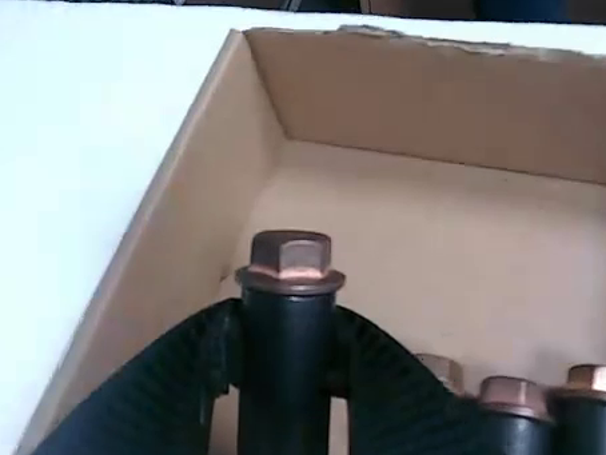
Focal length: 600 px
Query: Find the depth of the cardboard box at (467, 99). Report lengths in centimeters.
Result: The cardboard box at (467, 99) has a depth from the camera of 17.5 centimeters.
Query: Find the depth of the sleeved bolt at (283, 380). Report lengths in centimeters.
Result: The sleeved bolt at (283, 380) has a depth from the camera of 12.4 centimeters.
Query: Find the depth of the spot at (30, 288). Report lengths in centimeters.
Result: The spot at (30, 288) has a depth from the camera of 21.8 centimeters.
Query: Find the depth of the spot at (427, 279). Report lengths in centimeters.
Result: The spot at (427, 279) has a depth from the camera of 18.8 centimeters.
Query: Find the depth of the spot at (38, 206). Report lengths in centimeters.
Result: The spot at (38, 206) has a depth from the camera of 23.9 centimeters.
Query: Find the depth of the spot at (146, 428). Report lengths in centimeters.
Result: The spot at (146, 428) has a depth from the camera of 9.3 centimeters.
